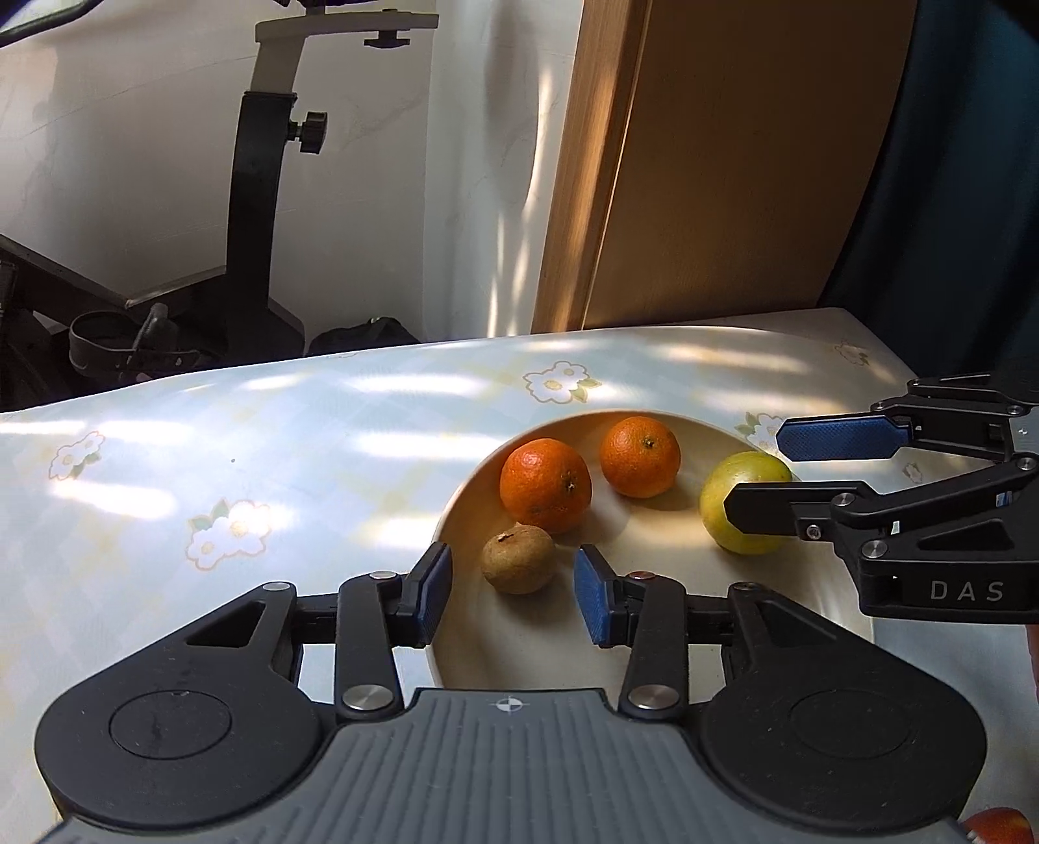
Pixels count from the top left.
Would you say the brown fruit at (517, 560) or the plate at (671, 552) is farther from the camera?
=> That would be the plate.
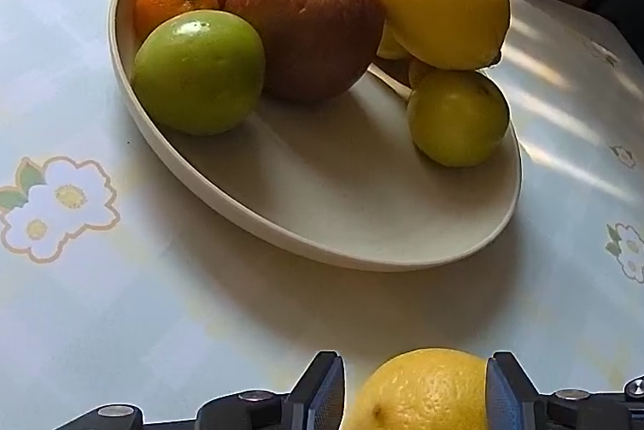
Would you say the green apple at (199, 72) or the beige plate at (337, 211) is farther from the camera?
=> That would be the beige plate.
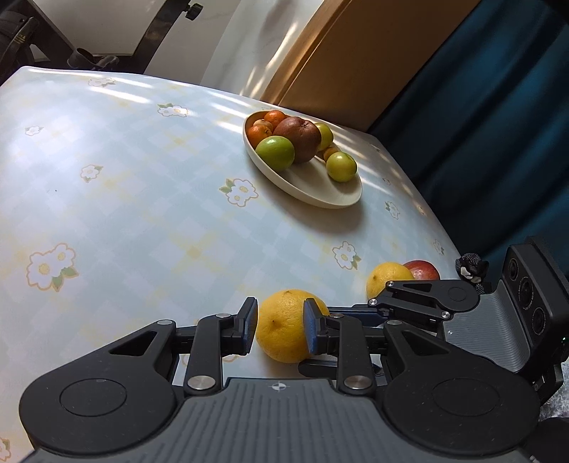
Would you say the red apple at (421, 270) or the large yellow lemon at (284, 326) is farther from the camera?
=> That would be the red apple.
